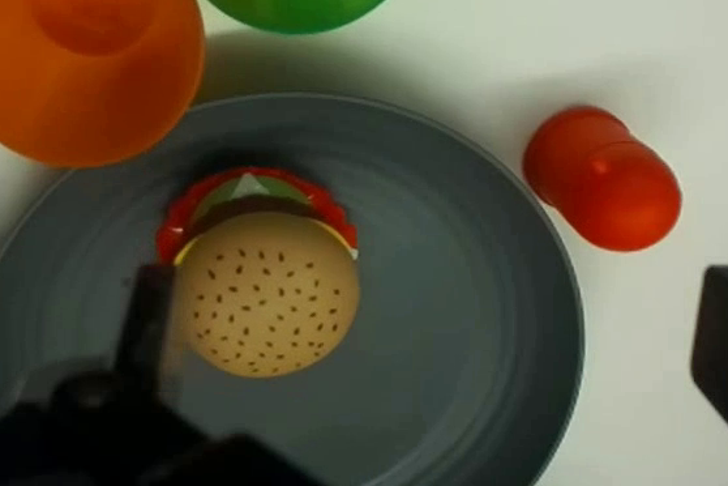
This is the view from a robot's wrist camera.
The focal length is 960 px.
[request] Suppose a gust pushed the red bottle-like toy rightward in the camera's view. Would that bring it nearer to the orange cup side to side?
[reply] No
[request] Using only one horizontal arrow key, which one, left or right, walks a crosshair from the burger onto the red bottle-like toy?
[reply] Right
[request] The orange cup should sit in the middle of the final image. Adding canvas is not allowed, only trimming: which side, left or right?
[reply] Right
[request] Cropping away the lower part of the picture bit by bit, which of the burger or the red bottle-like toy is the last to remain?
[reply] The red bottle-like toy
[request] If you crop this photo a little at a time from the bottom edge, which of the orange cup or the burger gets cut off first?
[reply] The burger
